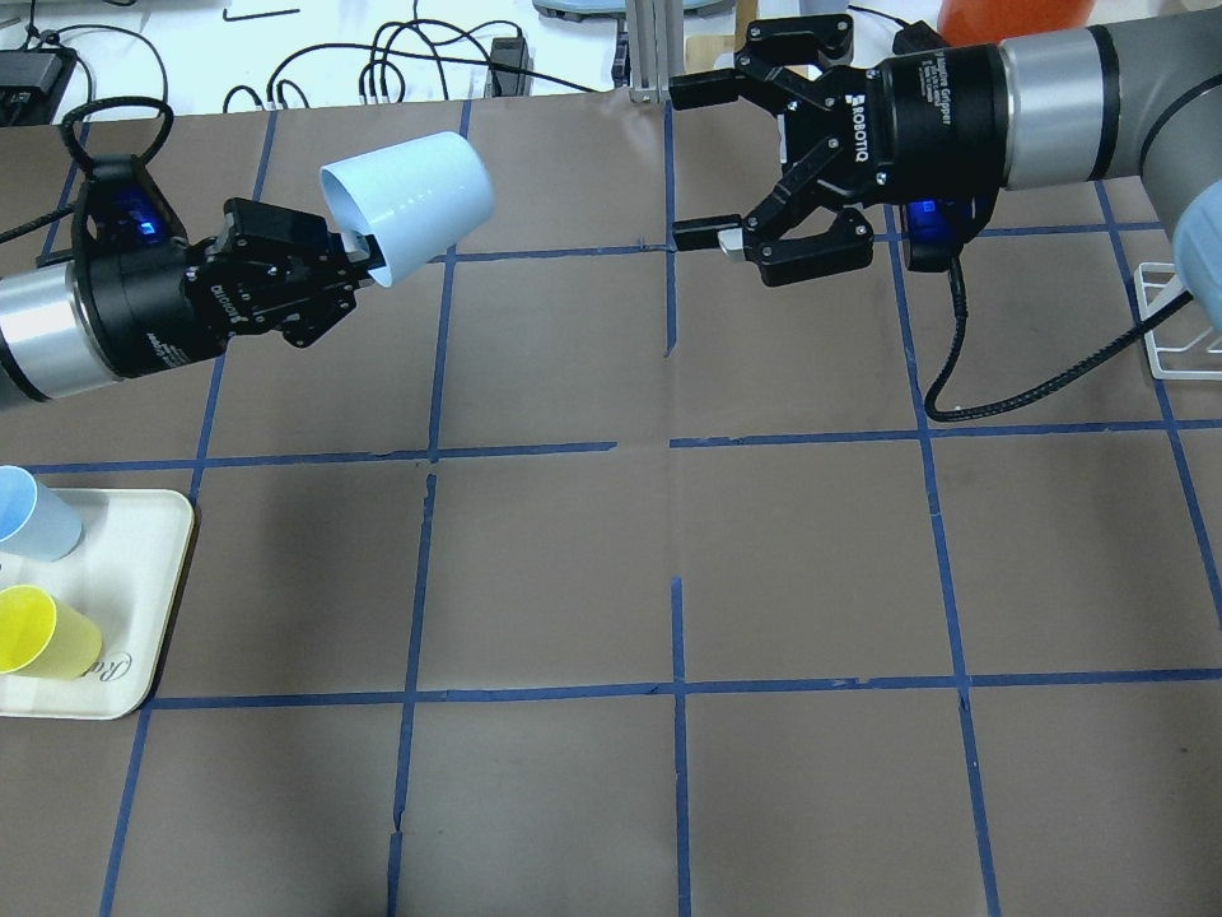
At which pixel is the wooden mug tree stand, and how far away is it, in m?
(704, 50), 1.197 m
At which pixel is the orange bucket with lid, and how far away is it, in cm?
(960, 23), 112.0 cm
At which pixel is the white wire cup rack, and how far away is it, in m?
(1180, 348), 0.892 m
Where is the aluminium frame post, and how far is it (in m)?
(656, 28), 0.973 m
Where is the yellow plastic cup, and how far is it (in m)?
(24, 631), 0.806 m
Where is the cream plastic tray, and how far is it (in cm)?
(125, 573), 85.8 cm
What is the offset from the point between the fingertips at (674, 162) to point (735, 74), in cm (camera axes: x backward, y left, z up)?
0.1, -3.4, 4.9
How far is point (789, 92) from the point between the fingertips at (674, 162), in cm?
7.2
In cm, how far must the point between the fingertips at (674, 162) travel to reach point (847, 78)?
10.2
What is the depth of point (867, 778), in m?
0.746
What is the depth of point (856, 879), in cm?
71.5
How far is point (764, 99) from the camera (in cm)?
50.5
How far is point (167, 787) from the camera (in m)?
0.772
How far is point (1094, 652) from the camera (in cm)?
77.9
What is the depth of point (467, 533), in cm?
85.7
